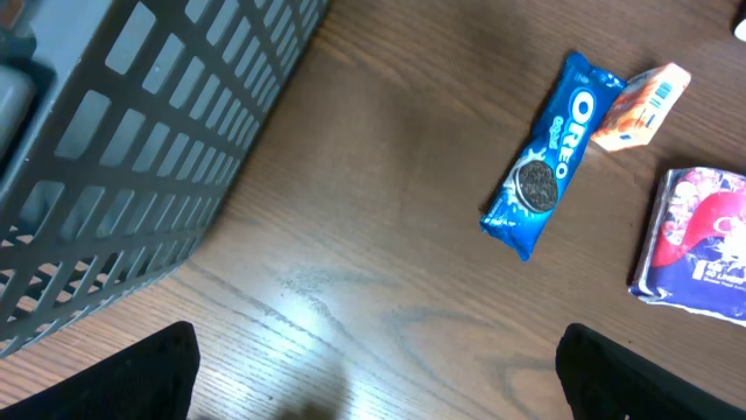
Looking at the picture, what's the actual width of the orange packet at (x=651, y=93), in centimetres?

In reality, the orange packet at (x=651, y=93) is 4.6 cm wide.

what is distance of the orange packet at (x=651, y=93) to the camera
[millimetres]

The distance from the camera to the orange packet at (x=651, y=93) is 322 mm.

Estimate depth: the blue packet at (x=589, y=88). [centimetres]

The camera is separated from the blue packet at (x=589, y=88) by 35.1 cm.

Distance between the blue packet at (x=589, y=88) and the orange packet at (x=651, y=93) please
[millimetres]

Measured in 3D, the distance from the blue packet at (x=589, y=88) to the orange packet at (x=651, y=93) is 49 mm.

